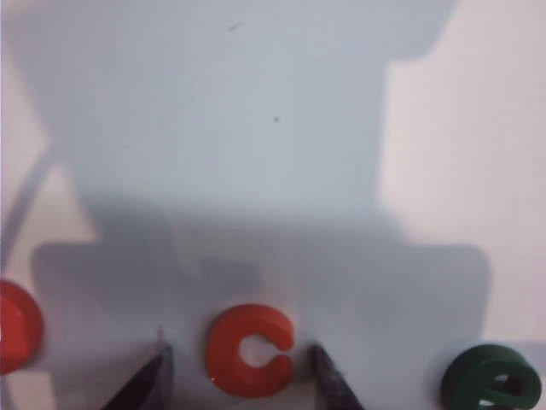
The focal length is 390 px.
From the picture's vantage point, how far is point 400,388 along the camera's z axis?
0.105 metres

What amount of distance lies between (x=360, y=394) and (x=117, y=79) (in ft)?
0.325

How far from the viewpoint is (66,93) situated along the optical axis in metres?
0.085

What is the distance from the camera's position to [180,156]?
89 mm

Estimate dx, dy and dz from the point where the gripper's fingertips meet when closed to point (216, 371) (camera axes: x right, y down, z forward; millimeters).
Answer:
(-7, 5, 3)

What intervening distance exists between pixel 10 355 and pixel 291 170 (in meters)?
0.084

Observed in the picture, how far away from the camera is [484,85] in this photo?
8.5cm

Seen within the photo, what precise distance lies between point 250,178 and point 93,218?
38 mm

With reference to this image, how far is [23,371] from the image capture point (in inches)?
4.06

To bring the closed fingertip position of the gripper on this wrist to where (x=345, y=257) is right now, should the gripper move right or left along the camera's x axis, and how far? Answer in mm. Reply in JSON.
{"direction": "right", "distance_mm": 25}

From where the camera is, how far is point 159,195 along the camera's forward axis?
0.298 ft

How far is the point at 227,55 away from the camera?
83mm

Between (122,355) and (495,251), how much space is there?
0.321ft

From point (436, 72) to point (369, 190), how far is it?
0.029 m

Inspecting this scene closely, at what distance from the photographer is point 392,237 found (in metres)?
0.094

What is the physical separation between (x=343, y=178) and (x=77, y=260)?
0.067 m

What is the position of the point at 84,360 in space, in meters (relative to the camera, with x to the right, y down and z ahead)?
(-0.051, 0.041, 0.102)

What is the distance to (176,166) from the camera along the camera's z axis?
89mm

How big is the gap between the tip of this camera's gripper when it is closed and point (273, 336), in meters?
0.009

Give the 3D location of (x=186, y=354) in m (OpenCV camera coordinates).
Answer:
(-0.024, 0.039, 0.102)

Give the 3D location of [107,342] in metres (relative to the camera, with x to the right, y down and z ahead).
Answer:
(-0.044, 0.036, 0.101)
